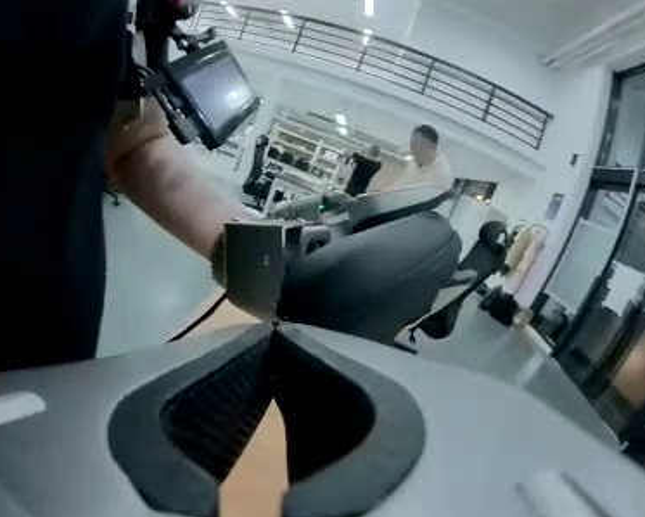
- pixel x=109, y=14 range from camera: 8.7 centimeters
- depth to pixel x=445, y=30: 304.7 centimeters
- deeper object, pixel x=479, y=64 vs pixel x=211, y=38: pixel x=479, y=64
